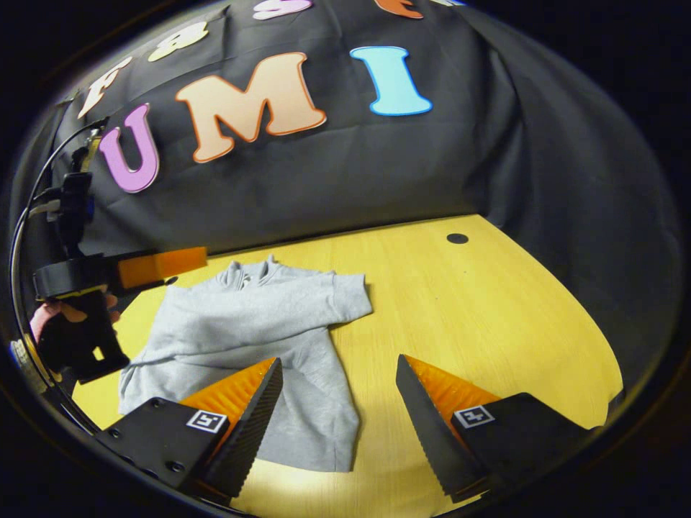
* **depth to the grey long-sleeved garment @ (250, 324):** 32.3 cm
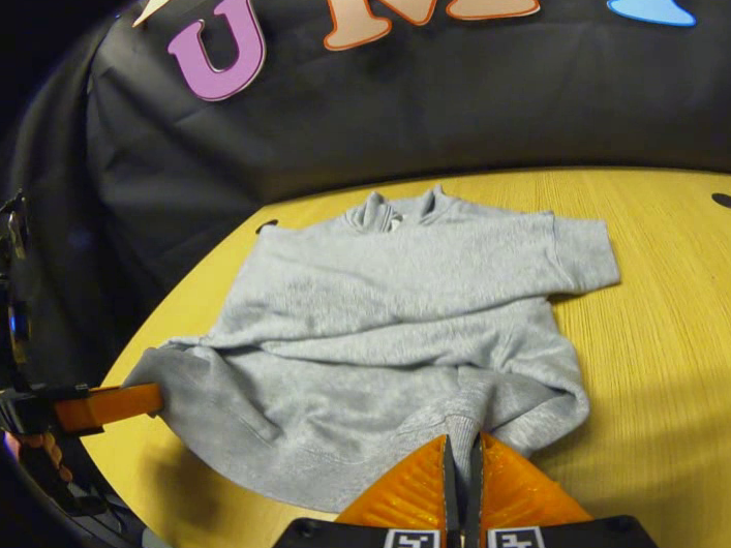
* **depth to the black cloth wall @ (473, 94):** 45.8 cm
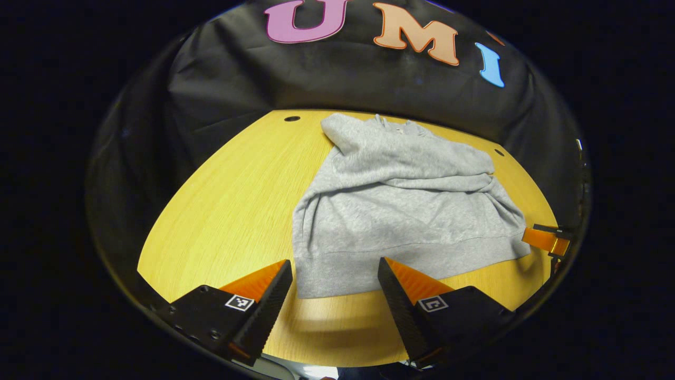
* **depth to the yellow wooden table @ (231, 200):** 22.6 cm
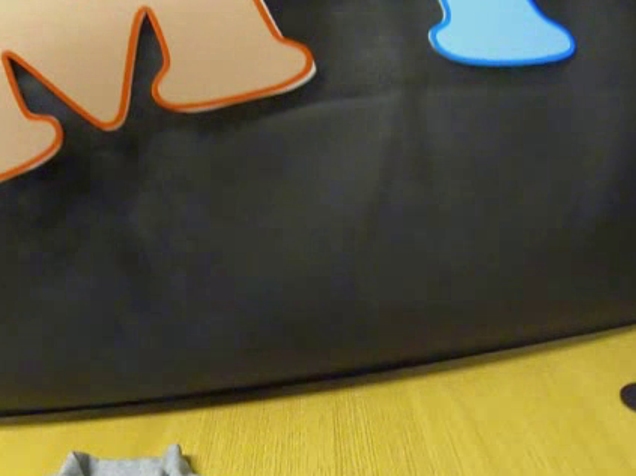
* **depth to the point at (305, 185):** 45.4 cm
